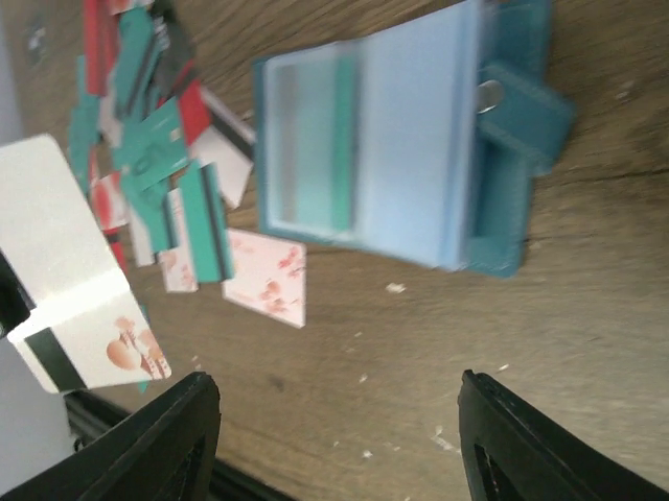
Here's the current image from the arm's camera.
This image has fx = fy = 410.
Find the depth of the surface at (87, 397).
=> 597 mm.
How far away does the surface at (454, 196) sit from the point where this was shot?
=> 149 mm.
How far is the surface at (414, 359) from where the picture was taken?
=> 206 mm.
In this picture, how far from the camera is the surface at (96, 66)?
=> 402 mm.
Which is the far one, the surface at (641, 92) or the surface at (593, 346)?
=> The surface at (593, 346).
Can you tell how far the surface at (662, 216) is from the camera?
=> 133 mm.
Let me check the distance from the surface at (87, 397) to the surface at (641, 92).
=> 710 mm.
need distance the surface at (414, 359) to the surface at (96, 66)
=> 415 mm.
